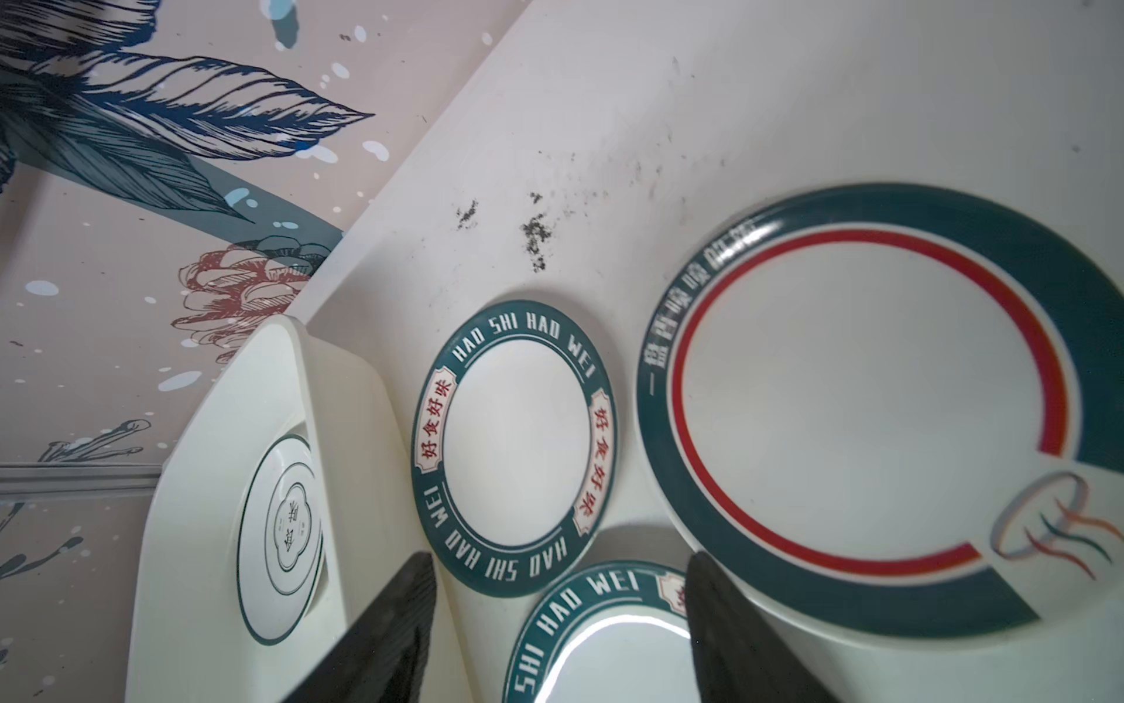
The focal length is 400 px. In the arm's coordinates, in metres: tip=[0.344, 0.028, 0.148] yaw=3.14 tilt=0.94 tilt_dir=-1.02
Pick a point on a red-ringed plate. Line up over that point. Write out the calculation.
Red-ringed plate: pixel (864, 401)
Where the gripper would land: (704, 520)
Error right in the image ≈ 0.072 m
Error up in the image ≈ 0.048 m
Image right, in the arm's axes = (cos(yaw), sin(yaw)) = (cos(3.14), sin(3.14)) = (-1.000, 0.002)
Image up, in the arm's axes = (-sin(yaw), cos(yaw)) = (-0.002, -1.000)
Move = error right × image right + error up × image up = 0.072 × (-1.000, 0.002) + 0.048 × (-0.002, -1.000) = (-0.072, -0.048) m
Goal = tip + move = (0.344, 0.028) + (-0.072, -0.048) = (0.272, -0.020) m
Length of the move = √((-0.072)² + (-0.048)²) = 0.087 m
Lined up already (within 0.02 m)? 0.087 ≥ 0.02, so no
